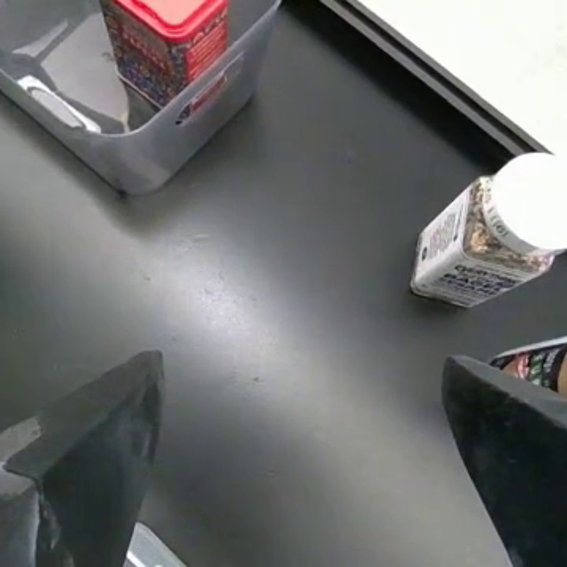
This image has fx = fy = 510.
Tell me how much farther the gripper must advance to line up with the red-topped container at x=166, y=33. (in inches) ~8 inches
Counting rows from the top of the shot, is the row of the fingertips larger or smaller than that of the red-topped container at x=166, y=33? larger
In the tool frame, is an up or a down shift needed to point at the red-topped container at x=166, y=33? up
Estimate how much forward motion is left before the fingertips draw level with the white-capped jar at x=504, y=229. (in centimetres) ~12 centimetres
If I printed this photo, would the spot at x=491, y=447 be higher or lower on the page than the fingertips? lower
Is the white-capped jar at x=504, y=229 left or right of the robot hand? right
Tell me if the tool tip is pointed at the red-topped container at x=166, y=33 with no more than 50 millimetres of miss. no
